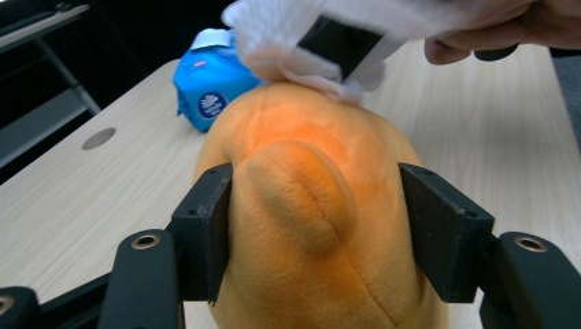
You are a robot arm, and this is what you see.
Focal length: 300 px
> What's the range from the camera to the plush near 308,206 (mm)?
The plush near 308,206 sits about 73 millimetres away.
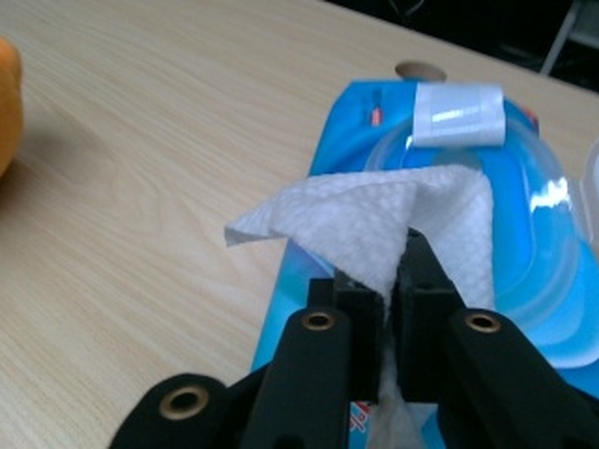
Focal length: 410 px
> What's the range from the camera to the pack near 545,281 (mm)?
The pack near 545,281 sits about 130 millimetres away.
